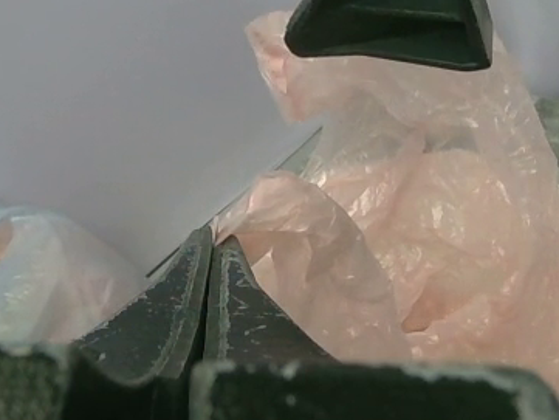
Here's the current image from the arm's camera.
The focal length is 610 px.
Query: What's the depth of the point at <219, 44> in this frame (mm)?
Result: 729 millimeters from the camera.
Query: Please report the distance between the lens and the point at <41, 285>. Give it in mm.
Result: That's 459 millimeters.
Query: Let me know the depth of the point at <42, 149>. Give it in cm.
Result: Its depth is about 61.4 centimeters.
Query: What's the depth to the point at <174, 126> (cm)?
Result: I'd estimate 72.8 centimeters.
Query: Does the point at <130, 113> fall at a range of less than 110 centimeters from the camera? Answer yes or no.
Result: Yes.
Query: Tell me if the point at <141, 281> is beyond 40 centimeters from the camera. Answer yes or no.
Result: Yes.
